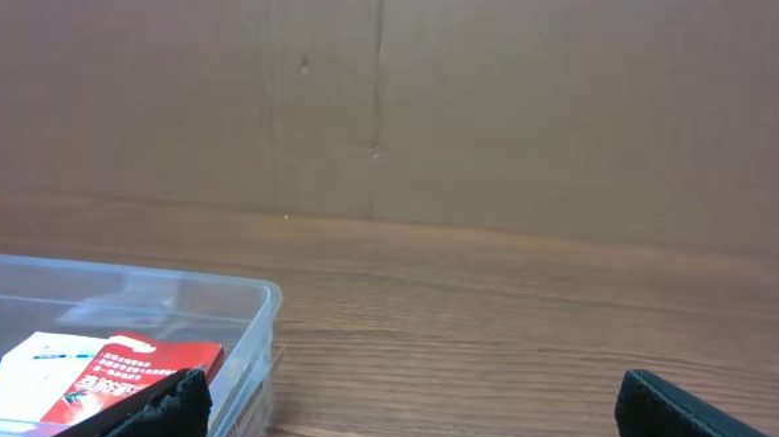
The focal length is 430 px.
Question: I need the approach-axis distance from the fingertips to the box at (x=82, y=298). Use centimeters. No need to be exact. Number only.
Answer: 19

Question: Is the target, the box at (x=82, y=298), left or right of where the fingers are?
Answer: left

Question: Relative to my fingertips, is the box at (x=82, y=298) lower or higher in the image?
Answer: higher

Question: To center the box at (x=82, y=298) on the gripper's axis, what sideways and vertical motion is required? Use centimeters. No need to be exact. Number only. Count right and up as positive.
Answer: -24, -10

